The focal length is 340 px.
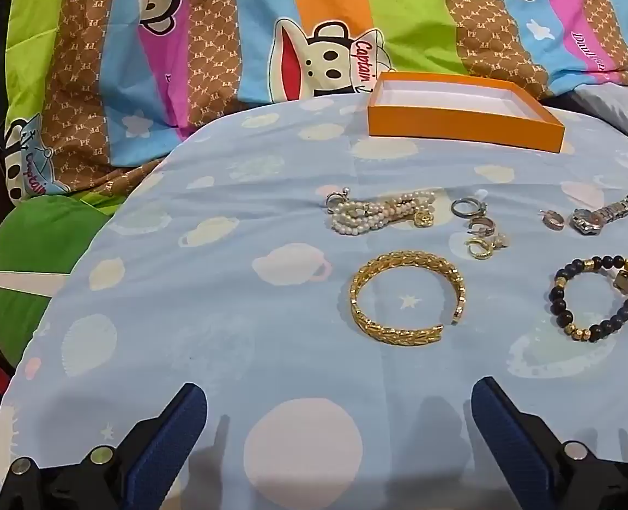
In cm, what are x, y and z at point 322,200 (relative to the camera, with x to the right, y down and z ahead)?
(0.6, -4.0, 24.1)

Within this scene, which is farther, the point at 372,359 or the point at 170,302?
the point at 170,302

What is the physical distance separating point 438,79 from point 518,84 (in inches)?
6.79

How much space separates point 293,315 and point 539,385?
121mm

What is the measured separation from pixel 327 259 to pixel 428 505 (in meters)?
0.138

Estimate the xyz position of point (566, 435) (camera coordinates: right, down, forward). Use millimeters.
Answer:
(100, 70, 90)

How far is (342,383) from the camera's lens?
13.2cm

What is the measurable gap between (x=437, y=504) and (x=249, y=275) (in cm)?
15.1

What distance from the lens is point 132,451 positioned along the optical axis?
0.218 feet

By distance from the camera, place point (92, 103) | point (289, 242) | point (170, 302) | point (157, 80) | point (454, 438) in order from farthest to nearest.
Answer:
1. point (157, 80)
2. point (92, 103)
3. point (289, 242)
4. point (170, 302)
5. point (454, 438)

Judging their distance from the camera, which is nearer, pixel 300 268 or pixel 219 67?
pixel 300 268

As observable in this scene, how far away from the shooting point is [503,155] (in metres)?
0.264

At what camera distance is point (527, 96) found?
33.8cm

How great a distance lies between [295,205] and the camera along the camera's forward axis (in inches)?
9.51

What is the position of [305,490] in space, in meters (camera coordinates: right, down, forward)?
(-0.004, 0.085, 0.100)

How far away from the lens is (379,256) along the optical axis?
7.23 inches

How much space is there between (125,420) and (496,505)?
165 millimetres

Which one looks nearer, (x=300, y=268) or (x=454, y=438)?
(x=454, y=438)

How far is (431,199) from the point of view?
22.1 cm

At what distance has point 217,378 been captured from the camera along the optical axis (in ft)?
0.470

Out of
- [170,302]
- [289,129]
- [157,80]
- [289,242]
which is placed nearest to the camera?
[170,302]

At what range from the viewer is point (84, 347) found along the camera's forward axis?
16.8 cm

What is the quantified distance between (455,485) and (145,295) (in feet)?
0.648
